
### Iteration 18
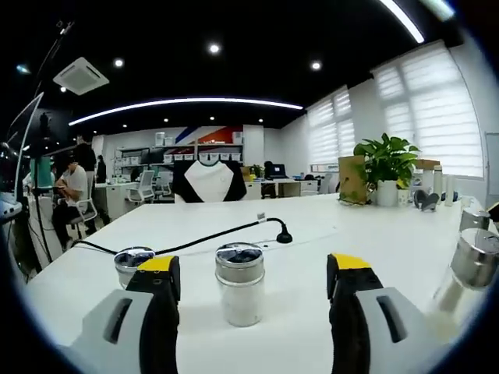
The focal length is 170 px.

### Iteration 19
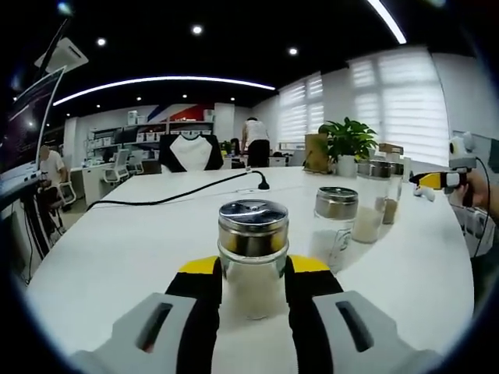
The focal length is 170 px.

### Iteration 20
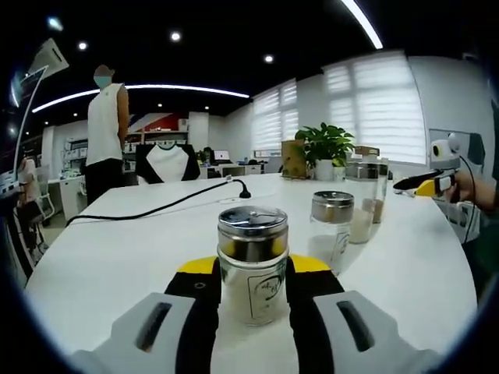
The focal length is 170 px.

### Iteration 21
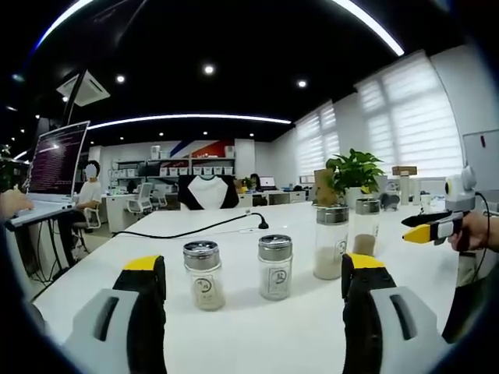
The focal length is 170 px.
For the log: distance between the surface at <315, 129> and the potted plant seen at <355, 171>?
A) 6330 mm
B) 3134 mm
B) 3134 mm
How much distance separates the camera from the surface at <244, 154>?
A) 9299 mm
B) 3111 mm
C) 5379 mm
C) 5379 mm
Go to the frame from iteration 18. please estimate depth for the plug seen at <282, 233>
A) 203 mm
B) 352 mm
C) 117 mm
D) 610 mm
B) 352 mm
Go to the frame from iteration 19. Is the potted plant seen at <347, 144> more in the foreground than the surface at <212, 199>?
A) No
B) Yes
A) No
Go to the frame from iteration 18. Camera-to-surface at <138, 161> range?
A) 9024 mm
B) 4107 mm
B) 4107 mm
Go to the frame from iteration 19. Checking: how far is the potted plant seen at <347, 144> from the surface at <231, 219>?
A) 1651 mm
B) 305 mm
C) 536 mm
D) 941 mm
D) 941 mm
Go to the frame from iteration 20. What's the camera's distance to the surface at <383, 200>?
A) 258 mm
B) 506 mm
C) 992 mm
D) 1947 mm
A) 258 mm
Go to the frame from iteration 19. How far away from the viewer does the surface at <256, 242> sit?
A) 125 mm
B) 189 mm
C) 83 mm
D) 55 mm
C) 83 mm
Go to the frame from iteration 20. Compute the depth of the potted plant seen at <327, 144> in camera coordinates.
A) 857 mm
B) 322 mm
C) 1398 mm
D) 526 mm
A) 857 mm
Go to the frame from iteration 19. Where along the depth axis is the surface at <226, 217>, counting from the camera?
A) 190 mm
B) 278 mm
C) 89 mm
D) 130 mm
C) 89 mm
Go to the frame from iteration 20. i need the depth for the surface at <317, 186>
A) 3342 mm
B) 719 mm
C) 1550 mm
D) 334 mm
B) 719 mm
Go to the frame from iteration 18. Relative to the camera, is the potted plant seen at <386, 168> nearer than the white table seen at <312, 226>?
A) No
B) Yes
A) No
